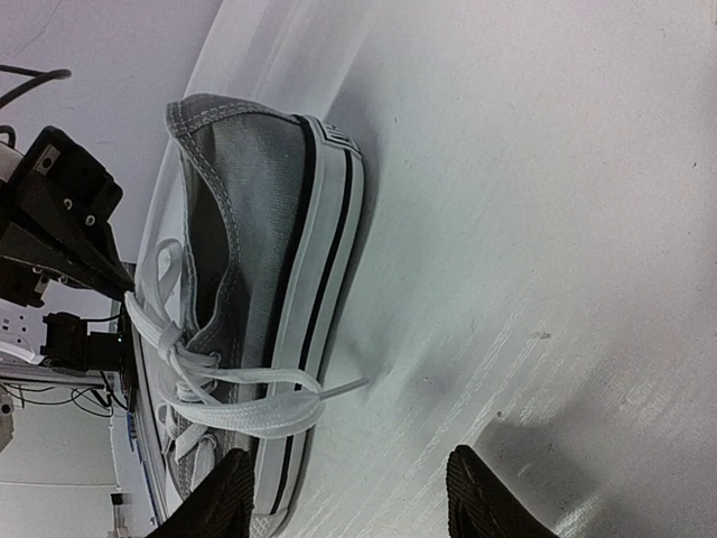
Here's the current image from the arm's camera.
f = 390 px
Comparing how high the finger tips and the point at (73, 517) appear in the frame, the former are higher.
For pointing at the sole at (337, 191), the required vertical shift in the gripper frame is up.
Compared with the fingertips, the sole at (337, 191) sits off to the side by 7 mm to the left.
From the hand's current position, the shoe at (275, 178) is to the left.
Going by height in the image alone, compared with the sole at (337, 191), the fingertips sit lower.
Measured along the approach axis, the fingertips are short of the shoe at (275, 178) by 70 mm.
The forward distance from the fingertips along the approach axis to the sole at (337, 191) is 72 mm.
